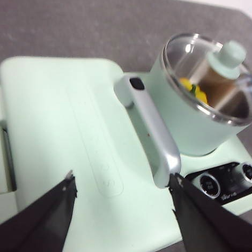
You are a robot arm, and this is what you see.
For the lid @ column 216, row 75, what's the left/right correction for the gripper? 12.0 centimetres to the right
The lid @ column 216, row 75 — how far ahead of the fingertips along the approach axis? 21.6 centimetres
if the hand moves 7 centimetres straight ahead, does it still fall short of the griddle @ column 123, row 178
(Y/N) Y
